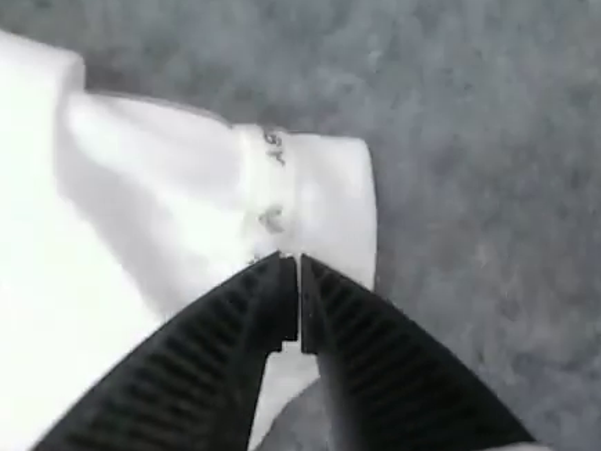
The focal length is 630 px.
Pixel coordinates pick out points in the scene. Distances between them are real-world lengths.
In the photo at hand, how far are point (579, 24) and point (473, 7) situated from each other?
0.069ft

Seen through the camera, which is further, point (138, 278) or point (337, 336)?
point (138, 278)

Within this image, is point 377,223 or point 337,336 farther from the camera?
point 377,223

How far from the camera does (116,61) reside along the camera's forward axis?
123mm

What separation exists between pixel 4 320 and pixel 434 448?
0.10 metres

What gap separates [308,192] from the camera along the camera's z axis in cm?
12.7

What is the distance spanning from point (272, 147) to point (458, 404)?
60 mm

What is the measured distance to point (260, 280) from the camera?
125 mm

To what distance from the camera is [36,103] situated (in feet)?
0.38

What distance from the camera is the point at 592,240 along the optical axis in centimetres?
13.6

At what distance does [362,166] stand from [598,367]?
0.253ft

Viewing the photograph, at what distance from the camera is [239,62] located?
12.2 centimetres

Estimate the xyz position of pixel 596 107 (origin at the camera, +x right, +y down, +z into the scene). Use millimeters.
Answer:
(60, -24, 124)

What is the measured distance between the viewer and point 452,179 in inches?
5.14

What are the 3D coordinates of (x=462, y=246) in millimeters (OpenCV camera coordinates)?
(36, 5, 137)

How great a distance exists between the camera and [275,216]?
0.13 metres

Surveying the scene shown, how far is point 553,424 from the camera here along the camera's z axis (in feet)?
0.51

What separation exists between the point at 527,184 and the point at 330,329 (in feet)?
0.18

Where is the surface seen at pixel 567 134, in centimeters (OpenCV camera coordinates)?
(5.5, -1.9, 12.6)

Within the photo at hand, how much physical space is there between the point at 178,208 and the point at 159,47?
3.1 cm
